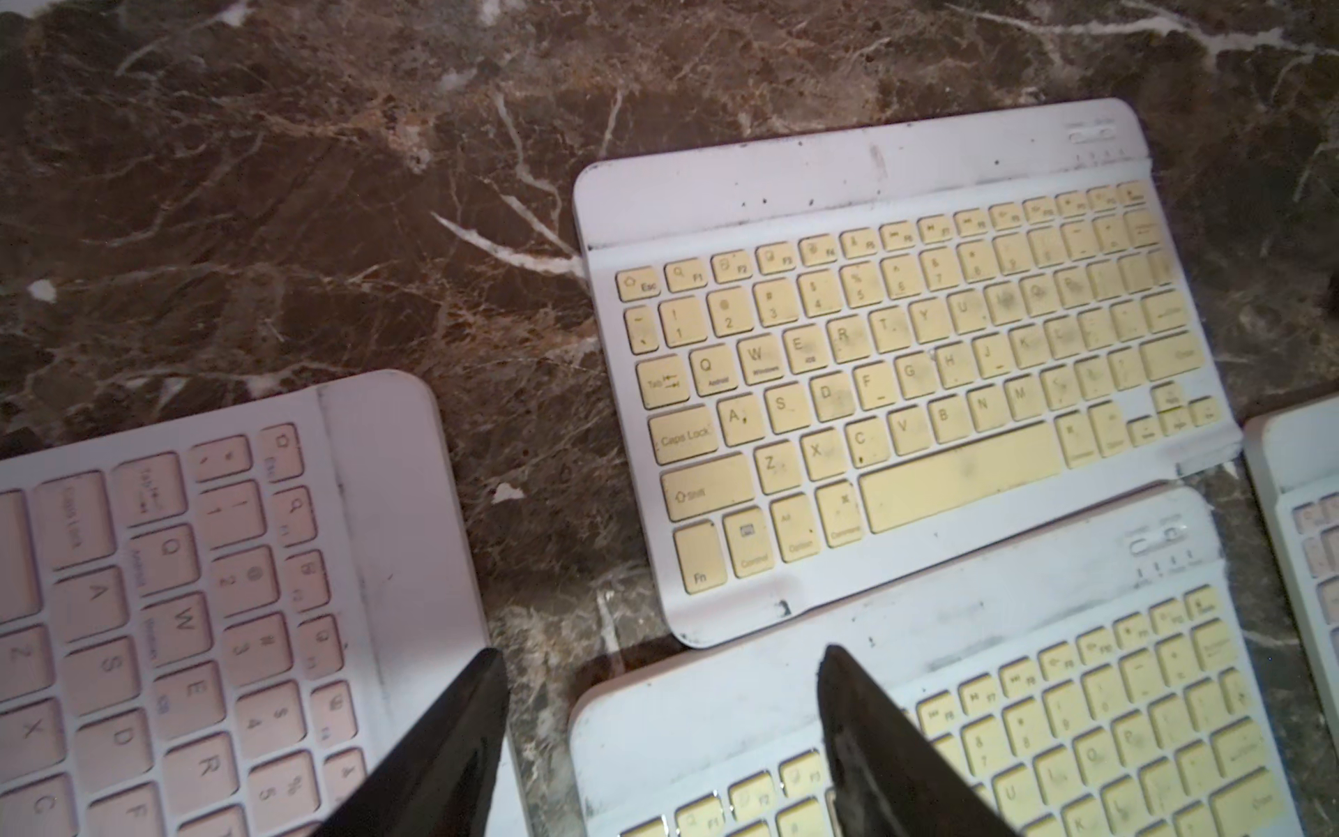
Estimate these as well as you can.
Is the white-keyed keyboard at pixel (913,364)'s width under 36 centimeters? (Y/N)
Y
